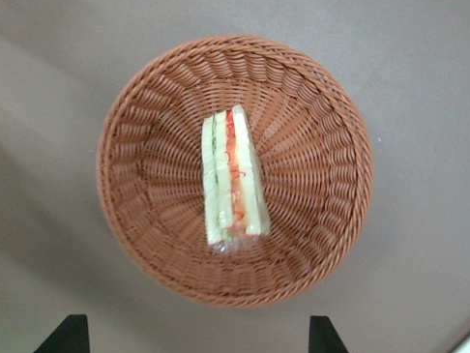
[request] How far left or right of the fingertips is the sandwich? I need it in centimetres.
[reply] right 1.5
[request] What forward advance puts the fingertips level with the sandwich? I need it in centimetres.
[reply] 20.3
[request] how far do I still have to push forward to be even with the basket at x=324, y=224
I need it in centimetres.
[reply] 26.4
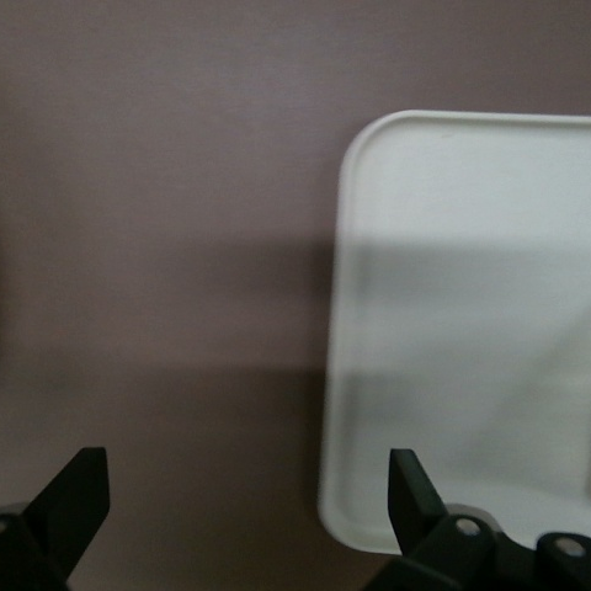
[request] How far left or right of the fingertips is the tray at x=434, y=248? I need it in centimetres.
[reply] right 9.3
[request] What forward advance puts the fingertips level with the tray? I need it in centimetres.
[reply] 11.1
